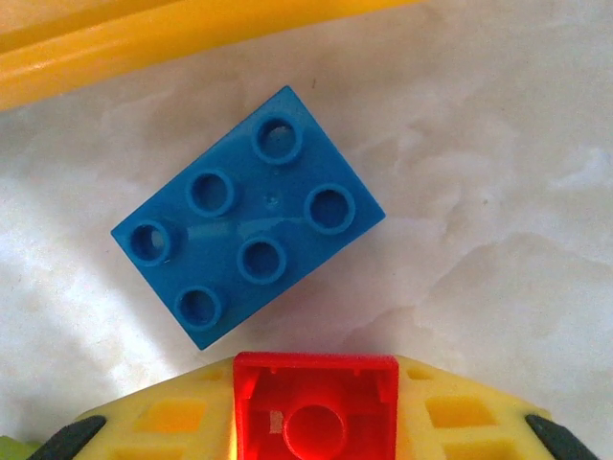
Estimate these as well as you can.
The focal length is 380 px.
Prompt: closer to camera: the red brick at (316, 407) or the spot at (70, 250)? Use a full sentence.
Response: Of the red brick at (316, 407) and the spot at (70, 250), the one in front from the camera's view is the red brick at (316, 407).

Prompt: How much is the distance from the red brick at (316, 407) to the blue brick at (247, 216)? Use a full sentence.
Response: The red brick at (316, 407) and the blue brick at (247, 216) sit about 4.0 cm from each other.

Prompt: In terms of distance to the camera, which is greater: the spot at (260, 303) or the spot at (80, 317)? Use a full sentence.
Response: Of the spot at (260, 303) and the spot at (80, 317), the one sitting further away is the spot at (80, 317).

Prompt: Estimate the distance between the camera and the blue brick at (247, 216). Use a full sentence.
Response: The camera sees the blue brick at (247, 216) at a depth of 7.4 cm.

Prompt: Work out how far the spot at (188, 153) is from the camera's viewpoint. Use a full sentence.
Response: The spot at (188, 153) has a depth from the camera of 9.4 cm.

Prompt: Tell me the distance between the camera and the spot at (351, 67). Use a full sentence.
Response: The distance between the lens and the spot at (351, 67) is 8.8 cm.

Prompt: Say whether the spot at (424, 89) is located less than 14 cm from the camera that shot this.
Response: Yes

